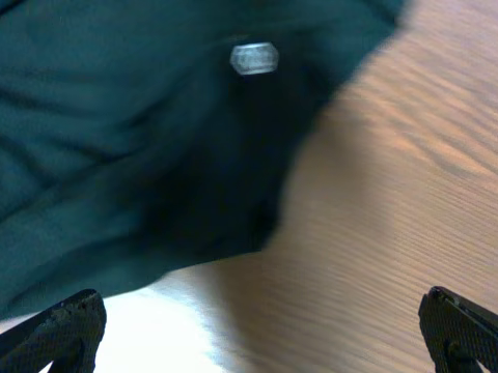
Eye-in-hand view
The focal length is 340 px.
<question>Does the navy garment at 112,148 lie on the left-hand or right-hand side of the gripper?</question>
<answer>Left.</answer>
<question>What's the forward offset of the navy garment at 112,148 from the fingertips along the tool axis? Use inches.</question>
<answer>4.9 inches.</answer>
